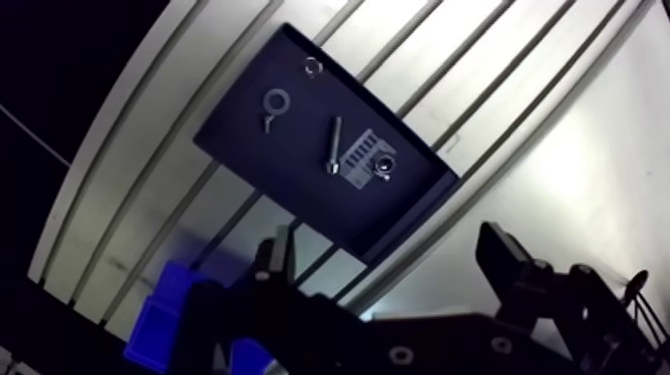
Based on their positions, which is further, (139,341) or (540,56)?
(139,341)

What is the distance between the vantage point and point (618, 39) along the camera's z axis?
0.309 m

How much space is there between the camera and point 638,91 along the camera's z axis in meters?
0.330

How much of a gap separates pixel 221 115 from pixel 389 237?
0.197 metres

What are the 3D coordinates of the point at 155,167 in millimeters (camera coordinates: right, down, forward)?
(-162, -24, 349)

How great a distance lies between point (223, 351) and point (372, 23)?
28.5cm

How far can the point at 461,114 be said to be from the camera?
0.344m

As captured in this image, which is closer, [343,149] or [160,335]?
[343,149]

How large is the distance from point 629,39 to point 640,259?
362mm

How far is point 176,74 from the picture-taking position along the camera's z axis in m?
0.309

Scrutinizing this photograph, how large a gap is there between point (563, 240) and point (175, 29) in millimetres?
493

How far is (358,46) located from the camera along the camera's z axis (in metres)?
0.312

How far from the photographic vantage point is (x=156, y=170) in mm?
345

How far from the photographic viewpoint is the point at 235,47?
310 millimetres

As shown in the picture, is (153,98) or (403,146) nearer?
(153,98)

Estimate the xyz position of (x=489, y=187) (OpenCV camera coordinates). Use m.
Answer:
(0.178, -0.005, 0.377)

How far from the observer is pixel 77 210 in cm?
35.6

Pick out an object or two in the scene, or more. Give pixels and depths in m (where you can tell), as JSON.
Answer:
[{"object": "washer", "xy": [277, 99], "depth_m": 0.324}, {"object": "smaller ring", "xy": [314, 66]}, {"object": "black tray", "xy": [298, 175], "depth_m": 0.354}, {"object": "bolt", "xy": [334, 146], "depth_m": 0.336}]
